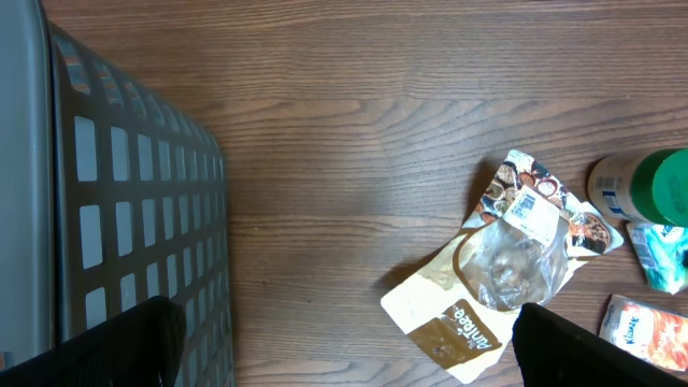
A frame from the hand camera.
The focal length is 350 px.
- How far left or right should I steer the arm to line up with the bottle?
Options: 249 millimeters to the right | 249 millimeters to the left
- 249 millimeters to the right
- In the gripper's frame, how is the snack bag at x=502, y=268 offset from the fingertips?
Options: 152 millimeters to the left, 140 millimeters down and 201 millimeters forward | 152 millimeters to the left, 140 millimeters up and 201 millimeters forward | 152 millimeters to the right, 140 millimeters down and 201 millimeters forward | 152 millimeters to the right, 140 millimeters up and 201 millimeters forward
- 152 millimeters to the right, 140 millimeters down and 201 millimeters forward
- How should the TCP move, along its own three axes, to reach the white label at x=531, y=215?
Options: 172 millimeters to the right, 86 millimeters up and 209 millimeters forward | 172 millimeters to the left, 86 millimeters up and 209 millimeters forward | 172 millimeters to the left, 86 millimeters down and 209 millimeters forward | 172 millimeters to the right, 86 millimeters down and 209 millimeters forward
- 172 millimeters to the right, 86 millimeters down and 209 millimeters forward
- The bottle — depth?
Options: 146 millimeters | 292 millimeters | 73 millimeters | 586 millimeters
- 292 millimeters
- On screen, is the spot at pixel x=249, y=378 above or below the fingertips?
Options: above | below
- below
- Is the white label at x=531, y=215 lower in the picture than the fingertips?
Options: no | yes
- no
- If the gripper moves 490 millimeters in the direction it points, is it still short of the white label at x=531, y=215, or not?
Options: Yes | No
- No
